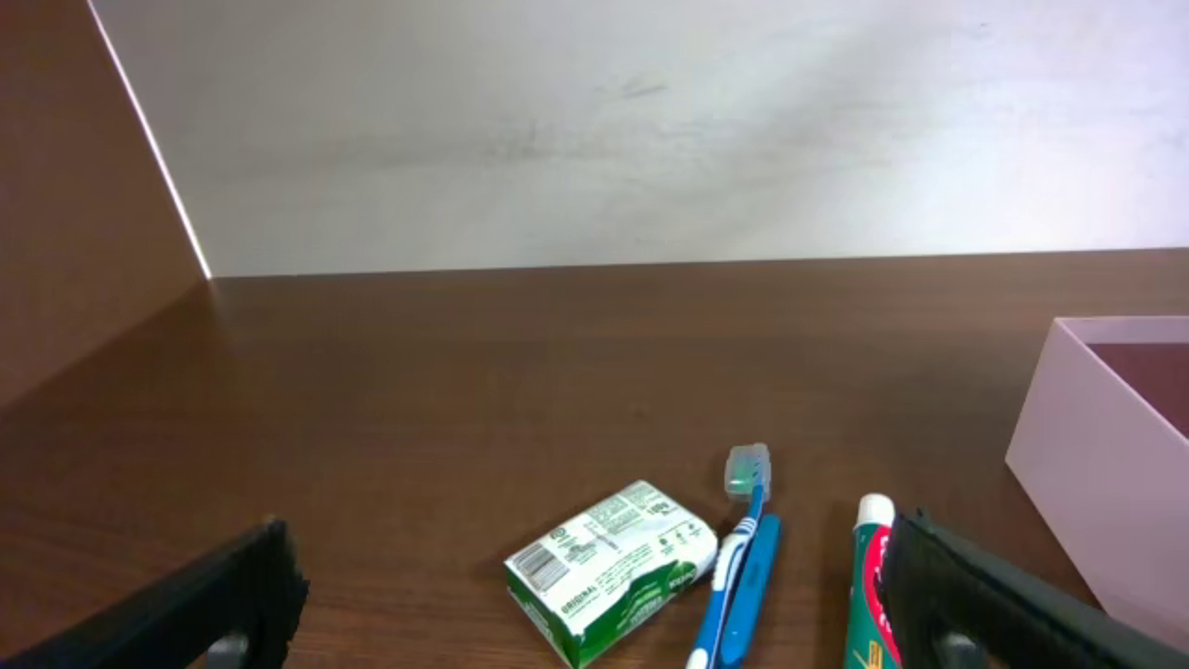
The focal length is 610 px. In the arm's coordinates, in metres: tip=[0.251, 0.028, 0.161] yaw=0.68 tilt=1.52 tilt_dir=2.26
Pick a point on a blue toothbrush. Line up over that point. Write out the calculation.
Blue toothbrush: pixel (749, 465)
Going straight down, the gripper lands: below the picture
Error right in the picture ≈ 0.072 m
Error up in the picture ≈ 0.190 m
Picture right, in the arm's axes = (cos(yaw), sin(yaw)) = (cos(0.68), sin(0.68)) = (0.778, 0.629)
Picture up, in the arm's axes = (-sin(yaw), cos(yaw)) = (-0.629, 0.778)
Move = error right · picture right + error up · picture up = 0.072 · (0.778, 0.629) + 0.190 · (-0.629, 0.778) = (-0.063, 0.193) m
New position = tip + move = (0.251, 0.028) + (-0.063, 0.193) = (0.188, 0.221) m
Length of the move = √((-0.063)² + 0.193²) = 0.203 m
Lined up to begin with (within 0.02 m)? 0.203 ≥ 0.02, so no
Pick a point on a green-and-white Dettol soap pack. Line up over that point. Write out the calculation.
Green-and-white Dettol soap pack: pixel (601, 573)
Going straight down, the gripper lands: below the picture
Error right in the picture ≈ -0.009 m
Error up in the picture ≈ 0.108 m
Picture right, in the arm's axes = (cos(yaw), sin(yaw)) = (cos(0.68), sin(0.68)) = (0.778, 0.629)
Picture up, in the arm's axes = (-sin(yaw), cos(yaw)) = (-0.629, 0.778)
Move = error right · picture right + error up · picture up = -0.009 · (0.778, 0.629) + 0.108 · (-0.629, 0.778) = (-0.075, 0.078) m
New position = tip + move = (0.251, 0.028) + (-0.075, 0.078) = (0.176, 0.106) m
Length of the move = √((-0.075)² + 0.078²) = 0.108 m
Lined up to begin with (within 0.02 m)? 0.108 ≥ 0.02, so no
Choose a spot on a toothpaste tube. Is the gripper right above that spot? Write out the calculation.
Toothpaste tube: pixel (874, 526)
Going straight down, the gripper lands: below the picture
Error right in the picture ≈ 0.119 m
Error up in the picture ≈ 0.136 m
Picture right, in the arm's axes = (cos(yaw), sin(yaw)) = (cos(0.68), sin(0.68)) = (0.778, 0.629)
Picture up, in the arm's axes = (-sin(yaw), cos(yaw)) = (-0.629, 0.778)
Move = error right · picture right + error up · picture up = 0.119 · (0.778, 0.629) + 0.136 · (-0.629, 0.778) = (0.007, 0.181) m
New position = tip + move = (0.251, 0.028) + (0.007, 0.181) = (0.258, 0.209) m
Length of the move = √(0.007² + 0.181²) = 0.181 m
Lined up (within 0.02 m)? 0.181 ≥ 0.02, so no
